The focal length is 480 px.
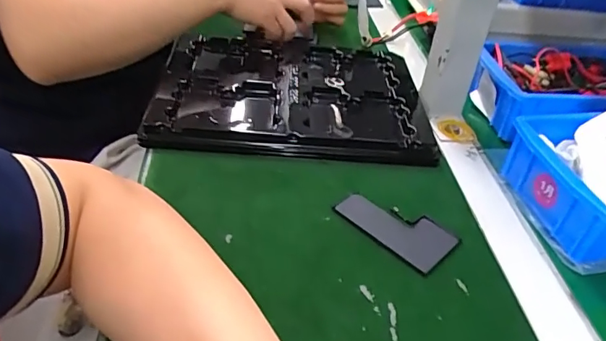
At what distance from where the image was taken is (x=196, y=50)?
24.57 inches

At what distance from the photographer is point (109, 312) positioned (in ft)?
0.919

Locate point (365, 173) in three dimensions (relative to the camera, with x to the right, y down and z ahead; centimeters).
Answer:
(5.9, 0.3, 46.2)

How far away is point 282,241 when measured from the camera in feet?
1.278

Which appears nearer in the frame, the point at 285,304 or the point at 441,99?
the point at 285,304

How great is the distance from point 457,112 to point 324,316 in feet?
0.973

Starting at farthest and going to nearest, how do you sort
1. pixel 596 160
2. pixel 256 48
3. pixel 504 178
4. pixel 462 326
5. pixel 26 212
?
pixel 256 48
pixel 504 178
pixel 596 160
pixel 462 326
pixel 26 212

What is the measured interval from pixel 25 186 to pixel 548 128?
1.388 feet

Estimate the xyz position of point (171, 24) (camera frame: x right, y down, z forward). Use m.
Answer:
(-0.178, -0.198, 0.654)

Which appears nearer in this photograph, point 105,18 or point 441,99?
point 441,99

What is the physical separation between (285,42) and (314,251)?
34.4cm

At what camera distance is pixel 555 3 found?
1.850ft

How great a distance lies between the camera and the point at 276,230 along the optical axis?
0.396 meters

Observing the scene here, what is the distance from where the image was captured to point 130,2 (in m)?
0.650

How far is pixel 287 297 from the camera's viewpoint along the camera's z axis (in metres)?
0.349

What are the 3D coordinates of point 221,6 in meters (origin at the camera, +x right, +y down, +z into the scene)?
(-0.102, -0.205, 0.603)

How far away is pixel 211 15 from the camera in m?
0.600

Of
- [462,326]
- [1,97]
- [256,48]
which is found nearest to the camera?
[462,326]

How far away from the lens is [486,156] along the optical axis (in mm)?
509

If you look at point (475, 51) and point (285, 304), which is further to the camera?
point (475, 51)

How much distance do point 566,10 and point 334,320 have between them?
18.70 inches

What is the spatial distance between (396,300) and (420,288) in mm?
24

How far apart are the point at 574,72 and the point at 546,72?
0.094ft
